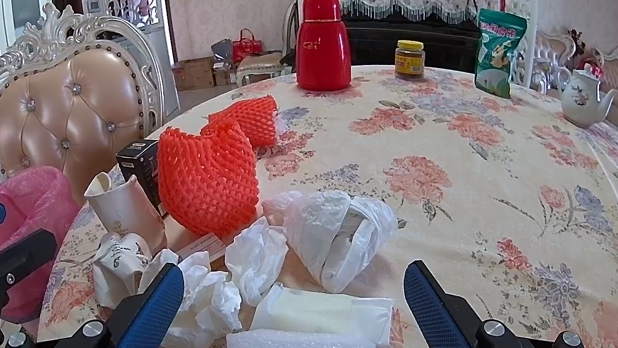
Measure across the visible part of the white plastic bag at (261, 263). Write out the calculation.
True span ≈ 4.2 cm
Edges: (233, 241), (277, 276)
Span in pixels = sqrt((277 - 233)^2 + (276 - 241)^2) = 56 px
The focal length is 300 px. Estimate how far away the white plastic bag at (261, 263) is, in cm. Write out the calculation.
Depth = focal length * true span / span in pixels = 300 * 4.2 / 56 = 22.5 cm
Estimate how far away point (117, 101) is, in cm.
58.7
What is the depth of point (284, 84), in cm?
76.2
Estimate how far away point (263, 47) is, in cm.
373.8
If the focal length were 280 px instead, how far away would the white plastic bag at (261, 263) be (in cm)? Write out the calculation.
Depth = focal length * true span / span in pixels = 280 * 4.2 / 56 = 21.0 cm
